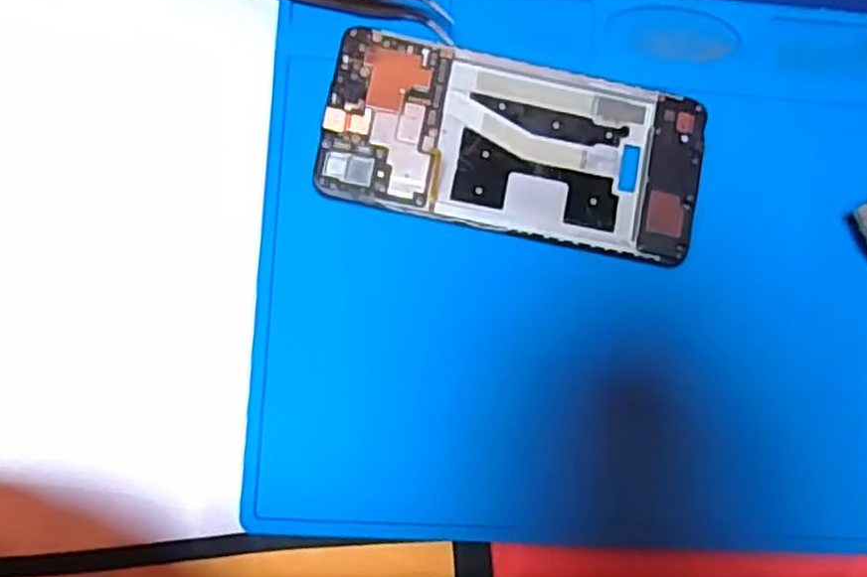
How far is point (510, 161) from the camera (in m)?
0.306
